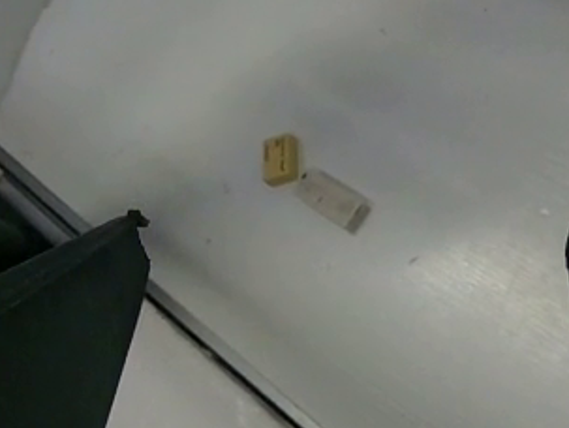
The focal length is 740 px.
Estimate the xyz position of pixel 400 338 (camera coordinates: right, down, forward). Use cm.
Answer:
(6.7, 7.1, 42.7)

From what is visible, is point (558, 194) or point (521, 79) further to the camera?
point (521, 79)

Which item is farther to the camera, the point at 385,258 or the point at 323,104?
the point at 323,104

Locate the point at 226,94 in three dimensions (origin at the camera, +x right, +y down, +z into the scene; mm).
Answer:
(-45, -94, 584)

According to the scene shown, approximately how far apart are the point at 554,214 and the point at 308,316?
0.536 ft

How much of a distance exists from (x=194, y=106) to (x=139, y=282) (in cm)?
45.8

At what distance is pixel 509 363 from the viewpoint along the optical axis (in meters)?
0.39

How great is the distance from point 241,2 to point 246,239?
0.718 ft

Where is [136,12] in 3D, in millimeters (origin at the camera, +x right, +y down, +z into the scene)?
(-137, -188, 694)

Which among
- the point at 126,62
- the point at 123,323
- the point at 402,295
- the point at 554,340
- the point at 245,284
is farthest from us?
the point at 126,62

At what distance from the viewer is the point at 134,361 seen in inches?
20.69

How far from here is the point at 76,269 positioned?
0.12m

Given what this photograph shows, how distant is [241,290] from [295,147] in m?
0.10

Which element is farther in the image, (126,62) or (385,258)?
(126,62)

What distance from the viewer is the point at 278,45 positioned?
572mm

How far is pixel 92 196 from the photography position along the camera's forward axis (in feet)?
2.05

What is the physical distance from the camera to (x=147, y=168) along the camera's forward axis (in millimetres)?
601

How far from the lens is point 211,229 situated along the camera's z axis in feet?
1.77

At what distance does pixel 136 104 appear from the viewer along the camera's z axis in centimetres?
64.0

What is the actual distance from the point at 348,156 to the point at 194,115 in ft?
0.51

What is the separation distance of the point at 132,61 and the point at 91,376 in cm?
57.1

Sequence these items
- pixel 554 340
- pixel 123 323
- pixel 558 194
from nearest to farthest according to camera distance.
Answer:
pixel 123 323, pixel 554 340, pixel 558 194

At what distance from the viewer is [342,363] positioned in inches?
17.42
